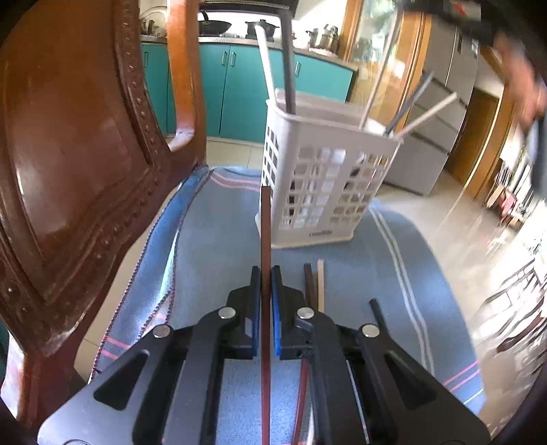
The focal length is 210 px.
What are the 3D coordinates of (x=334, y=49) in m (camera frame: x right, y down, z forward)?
(0.582, -1.429, 1.248)

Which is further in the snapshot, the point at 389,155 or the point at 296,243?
the point at 296,243

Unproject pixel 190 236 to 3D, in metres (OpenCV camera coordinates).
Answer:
(-0.083, 0.017, 0.224)

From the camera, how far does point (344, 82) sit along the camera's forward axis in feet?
3.76

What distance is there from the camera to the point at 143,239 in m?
0.20

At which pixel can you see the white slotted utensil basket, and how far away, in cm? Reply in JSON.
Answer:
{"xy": [325, 178], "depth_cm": 19.7}

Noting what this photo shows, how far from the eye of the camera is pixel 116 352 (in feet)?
0.39

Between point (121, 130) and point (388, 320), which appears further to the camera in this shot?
point (388, 320)

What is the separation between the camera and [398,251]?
268 mm

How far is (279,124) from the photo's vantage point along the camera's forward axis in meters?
0.17

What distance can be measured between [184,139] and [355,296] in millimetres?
275

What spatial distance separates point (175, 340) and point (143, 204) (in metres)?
0.13

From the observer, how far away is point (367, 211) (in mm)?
328

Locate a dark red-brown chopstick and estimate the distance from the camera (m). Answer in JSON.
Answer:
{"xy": [266, 226], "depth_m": 0.128}

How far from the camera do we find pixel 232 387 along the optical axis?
128mm

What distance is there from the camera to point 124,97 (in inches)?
4.44

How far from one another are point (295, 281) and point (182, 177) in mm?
173

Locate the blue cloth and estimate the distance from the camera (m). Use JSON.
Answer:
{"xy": [212, 240], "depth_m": 0.237}

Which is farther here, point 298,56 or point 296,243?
point 298,56

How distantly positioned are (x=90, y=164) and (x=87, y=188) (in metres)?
0.02
